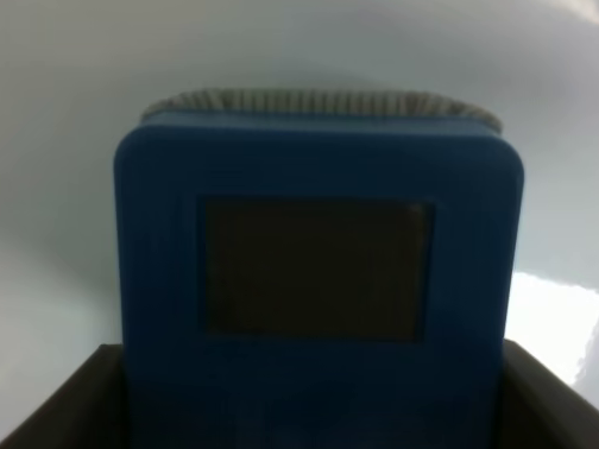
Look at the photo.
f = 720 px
Would pixel column 306, row 345 be farther from the viewpoint than pixel column 74, row 400?
Answer: yes
Can you estimate how far pixel column 84, row 389 is from pixel column 101, row 428, in inches?
Answer: 0.3 inches
Does pixel column 311, row 366 sit beyond the 2.6 inches mark from the camera?
Answer: yes
